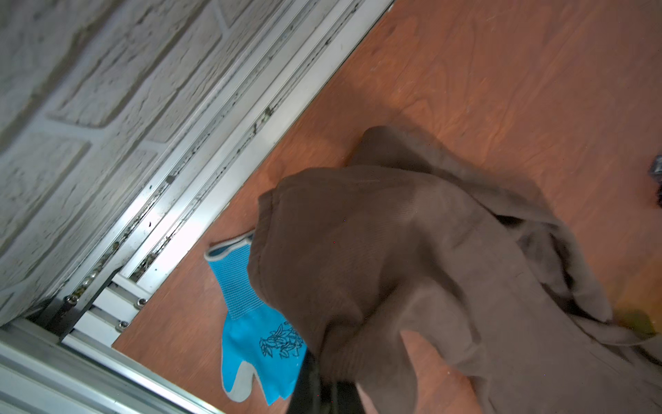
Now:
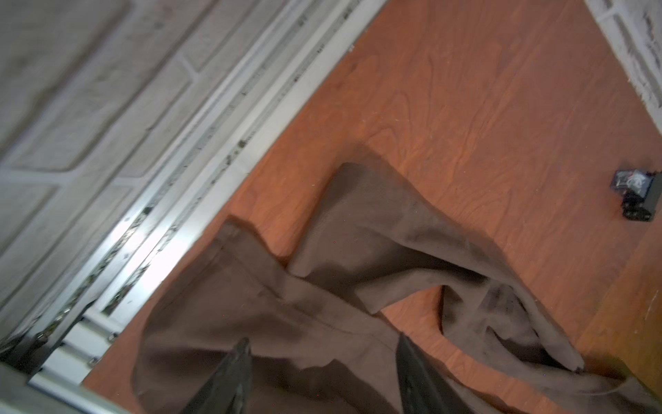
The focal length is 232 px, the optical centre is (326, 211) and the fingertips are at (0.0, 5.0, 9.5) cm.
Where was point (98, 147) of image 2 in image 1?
[130, 104]
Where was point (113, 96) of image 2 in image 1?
[149, 45]
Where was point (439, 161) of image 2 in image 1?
[474, 138]
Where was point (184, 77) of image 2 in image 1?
[216, 31]
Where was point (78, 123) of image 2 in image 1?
[114, 73]
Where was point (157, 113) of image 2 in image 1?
[187, 71]
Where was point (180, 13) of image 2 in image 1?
out of view
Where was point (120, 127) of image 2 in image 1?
[152, 82]
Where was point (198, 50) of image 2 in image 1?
[232, 1]
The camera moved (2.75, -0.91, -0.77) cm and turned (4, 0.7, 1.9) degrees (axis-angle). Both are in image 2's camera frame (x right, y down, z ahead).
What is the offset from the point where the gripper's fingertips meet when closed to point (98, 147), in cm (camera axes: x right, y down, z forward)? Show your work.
Match in image 1: (130, 104)
Lens distortion: small
With the camera's turn undone = (130, 104) rotated by (-4, -0.7, -1.9) degrees = (128, 128)
Parallax in x = 128 - 98 = 30 px
Pixels from centre = 128 - 326 = -198 px
Depth = (focal length · move right - pixels from centre · move ahead) / parallax = (232 · 2.75 - (-198) · (-0.77)) / 30 = (638 - 152.46) / 30 = 485.54 / 30 = 16.2 cm
Right of the camera ≈ -16.0 cm
Down from the camera ≈ -4.2 cm
From the fingertips = (right, down, depth) - fingertips = (-16.0, -4.2, 16.2) - (0.0, 5.0, 9.5) = (-16.0, -9.2, 6.7) cm
Between the fingers? no
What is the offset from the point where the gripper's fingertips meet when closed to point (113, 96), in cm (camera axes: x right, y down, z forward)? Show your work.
Match in image 1: (149, 45)
Lens distortion: small
With the camera's turn undone = (149, 45) rotated by (-4, -0.7, -1.9) degrees = (148, 73)
Parallax in x = 148 - 113 = 35 px
Pixels from centre = 148 - 326 = -178 px
Depth = (focal length · move right - pixels from centre · move ahead) / parallax = (232 · 2.75 - (-178) · (-0.77)) / 35 = (638 - 137.06) / 35 = 500.94 / 35 = 14.3 cm
Right of the camera ≈ -13.1 cm
Down from the camera ≈ -6.7 cm
From the fingertips = (right, down, depth) - fingertips = (-13.1, -6.7, 14.3) - (0.0, 5.0, 9.5) = (-13.1, -11.7, 4.8) cm
Between the fingers? no
